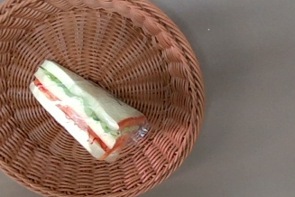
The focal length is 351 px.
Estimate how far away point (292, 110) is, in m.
0.490
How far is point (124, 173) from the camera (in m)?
0.485
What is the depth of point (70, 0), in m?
0.411
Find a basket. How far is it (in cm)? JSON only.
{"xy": [3, 127], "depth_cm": 46.6}
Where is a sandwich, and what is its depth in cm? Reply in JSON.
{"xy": [88, 110], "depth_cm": 38.7}
